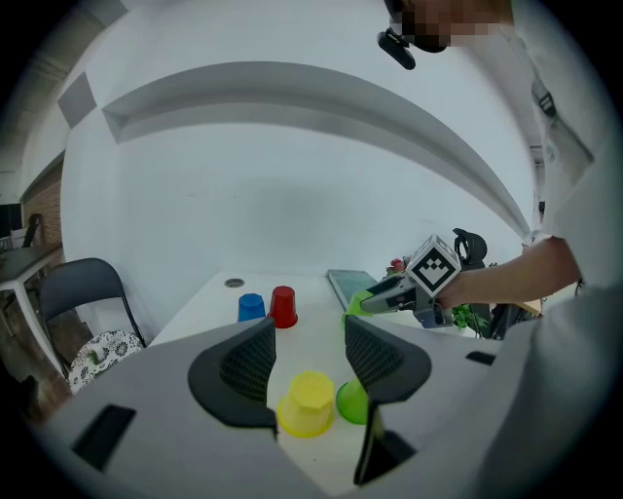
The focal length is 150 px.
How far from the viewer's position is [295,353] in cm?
24.0

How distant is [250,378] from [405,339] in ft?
0.274

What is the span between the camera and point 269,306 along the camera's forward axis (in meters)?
0.372

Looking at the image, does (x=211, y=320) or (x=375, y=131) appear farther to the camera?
(x=375, y=131)

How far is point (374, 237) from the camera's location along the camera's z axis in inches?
23.67

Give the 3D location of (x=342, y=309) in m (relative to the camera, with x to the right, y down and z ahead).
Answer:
(0.090, 0.177, 0.393)

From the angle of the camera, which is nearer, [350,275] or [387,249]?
[350,275]

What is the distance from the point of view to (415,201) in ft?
1.952

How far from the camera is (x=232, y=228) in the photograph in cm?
50.7

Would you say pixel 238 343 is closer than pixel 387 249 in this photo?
Yes

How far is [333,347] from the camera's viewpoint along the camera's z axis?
0.859 ft

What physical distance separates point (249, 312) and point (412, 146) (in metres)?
0.884

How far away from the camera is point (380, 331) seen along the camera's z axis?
0.062 metres

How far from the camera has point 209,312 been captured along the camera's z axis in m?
0.302

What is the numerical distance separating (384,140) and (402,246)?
48.3 centimetres

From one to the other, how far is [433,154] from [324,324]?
3.050 ft

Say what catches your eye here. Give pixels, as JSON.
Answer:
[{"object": "yellow cup", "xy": [310, 402]}]

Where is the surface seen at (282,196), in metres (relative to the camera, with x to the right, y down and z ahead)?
(-0.099, -0.182, 0.509)
